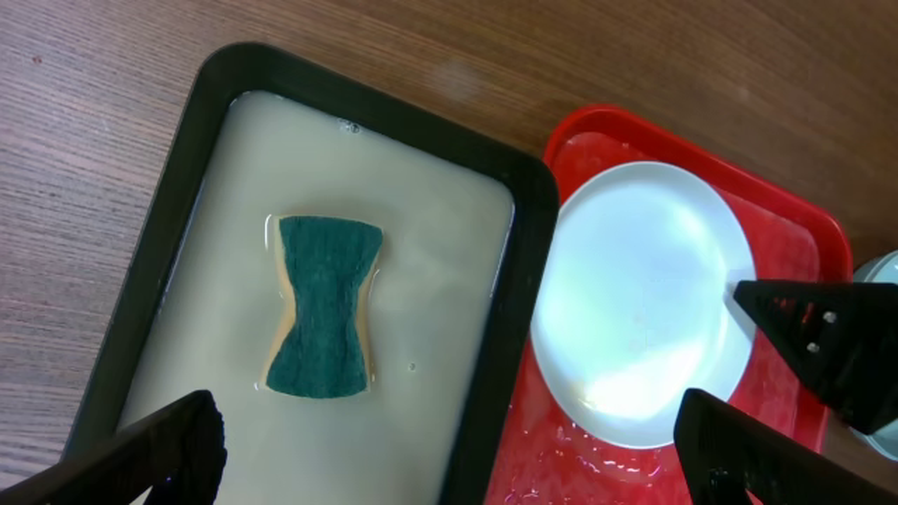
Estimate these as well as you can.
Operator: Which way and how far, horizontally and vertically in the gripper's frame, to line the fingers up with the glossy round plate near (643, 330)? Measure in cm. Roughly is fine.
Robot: Right 13 centimeters, then down 12 centimeters.
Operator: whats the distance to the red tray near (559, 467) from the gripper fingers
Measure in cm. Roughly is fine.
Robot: 24 centimeters.
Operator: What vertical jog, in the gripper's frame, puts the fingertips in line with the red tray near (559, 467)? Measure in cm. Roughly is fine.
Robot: Down 18 centimeters.
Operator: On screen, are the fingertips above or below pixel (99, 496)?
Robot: Above.
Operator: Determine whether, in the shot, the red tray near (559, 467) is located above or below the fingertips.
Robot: Below.
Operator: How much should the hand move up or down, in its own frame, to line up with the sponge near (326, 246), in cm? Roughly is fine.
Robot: Down 2 centimeters.
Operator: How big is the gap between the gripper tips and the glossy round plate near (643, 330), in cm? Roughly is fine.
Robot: 26 centimeters.
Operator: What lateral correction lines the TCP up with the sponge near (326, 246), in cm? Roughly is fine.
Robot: Left 6 centimeters.
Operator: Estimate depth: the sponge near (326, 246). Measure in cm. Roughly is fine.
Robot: 22 centimeters.
